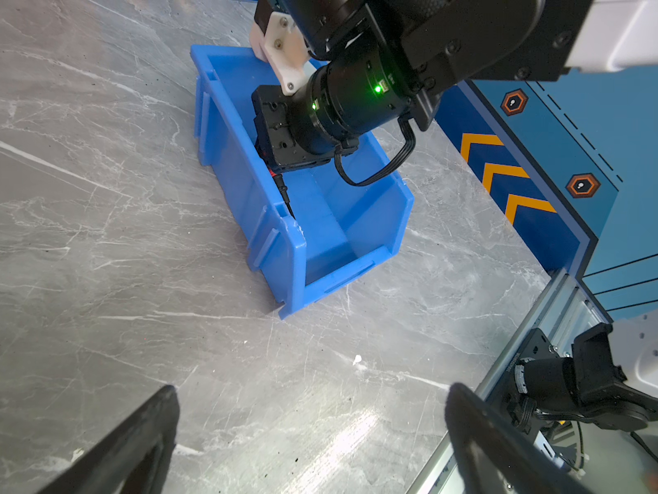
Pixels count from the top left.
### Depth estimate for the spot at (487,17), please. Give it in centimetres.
Approximately 12.5 centimetres.

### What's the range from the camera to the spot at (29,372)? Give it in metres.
Approximately 0.196 metres.

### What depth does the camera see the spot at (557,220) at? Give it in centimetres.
Approximately 59.4 centimetres.

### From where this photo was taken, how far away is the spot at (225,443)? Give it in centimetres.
Approximately 23.4 centimetres.

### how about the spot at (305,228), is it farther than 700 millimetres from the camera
No.

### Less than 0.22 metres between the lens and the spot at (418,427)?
No.

